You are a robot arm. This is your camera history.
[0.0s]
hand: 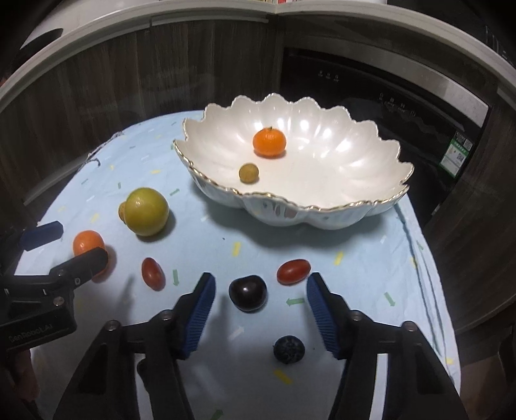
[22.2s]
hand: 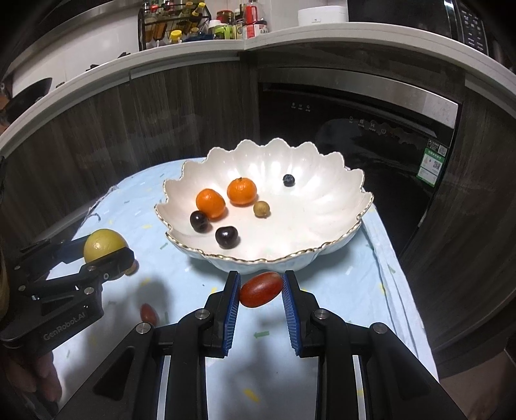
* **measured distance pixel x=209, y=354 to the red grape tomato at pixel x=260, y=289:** 5.2 cm
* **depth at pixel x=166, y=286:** 21.3 cm
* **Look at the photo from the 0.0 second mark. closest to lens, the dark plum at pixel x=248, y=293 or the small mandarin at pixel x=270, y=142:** the dark plum
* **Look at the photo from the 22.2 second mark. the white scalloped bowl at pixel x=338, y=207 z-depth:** 26.3 cm
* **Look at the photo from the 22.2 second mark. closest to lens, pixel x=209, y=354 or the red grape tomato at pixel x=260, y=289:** pixel x=209, y=354
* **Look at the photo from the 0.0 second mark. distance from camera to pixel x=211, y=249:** 17.8 cm
